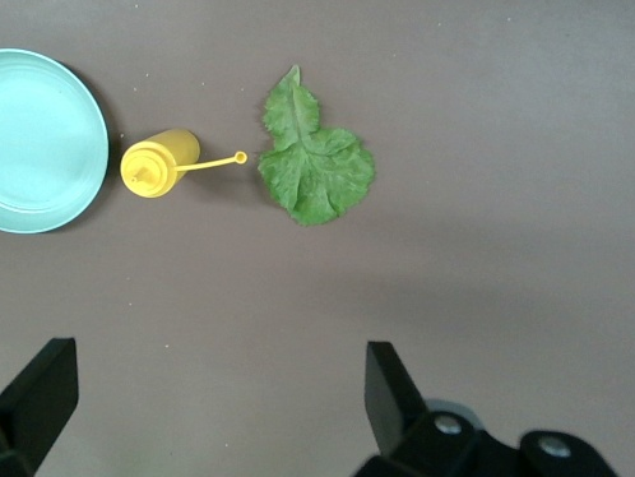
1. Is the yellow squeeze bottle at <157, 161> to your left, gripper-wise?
yes
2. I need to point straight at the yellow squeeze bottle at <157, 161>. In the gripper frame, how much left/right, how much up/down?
left 6.7 centimetres; up 4.2 centimetres
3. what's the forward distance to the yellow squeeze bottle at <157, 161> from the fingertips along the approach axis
23.8 centimetres
